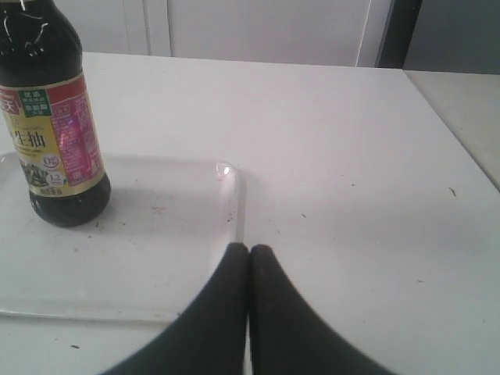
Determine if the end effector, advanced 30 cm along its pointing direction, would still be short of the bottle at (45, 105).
no

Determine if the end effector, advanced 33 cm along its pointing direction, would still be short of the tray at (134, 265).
no

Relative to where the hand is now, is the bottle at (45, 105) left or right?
left

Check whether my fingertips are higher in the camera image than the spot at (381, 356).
yes

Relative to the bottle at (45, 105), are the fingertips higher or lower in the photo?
lower

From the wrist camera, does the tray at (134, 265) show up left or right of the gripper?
left

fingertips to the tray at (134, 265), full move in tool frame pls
left by 9.1 cm, down by 11.3 cm and forward by 17.0 cm

